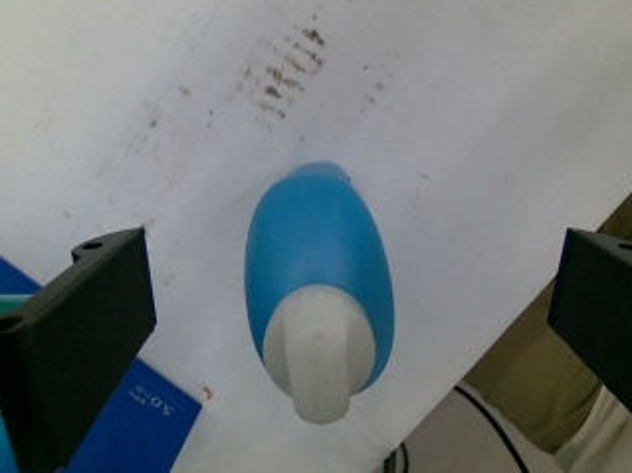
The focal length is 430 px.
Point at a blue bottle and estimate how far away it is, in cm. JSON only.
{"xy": [319, 305], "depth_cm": 12.2}
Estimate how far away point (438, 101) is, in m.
0.29
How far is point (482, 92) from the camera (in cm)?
28.5
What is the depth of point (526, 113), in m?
0.29
